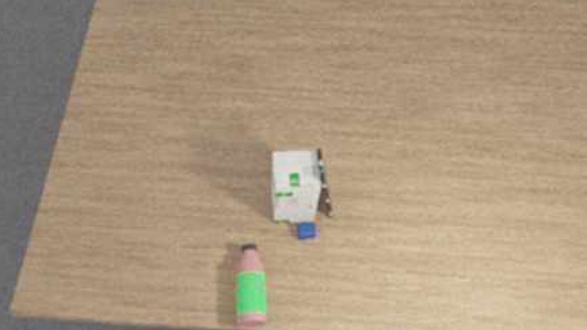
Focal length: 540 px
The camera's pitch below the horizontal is 59°.
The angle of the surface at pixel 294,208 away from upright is 0°.
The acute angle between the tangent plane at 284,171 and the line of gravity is 90°.
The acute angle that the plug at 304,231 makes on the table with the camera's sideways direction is 11°.
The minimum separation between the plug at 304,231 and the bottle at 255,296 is 9.0 cm.
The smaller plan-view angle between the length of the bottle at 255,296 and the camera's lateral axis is 86°.
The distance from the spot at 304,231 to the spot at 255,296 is 17.7 cm.
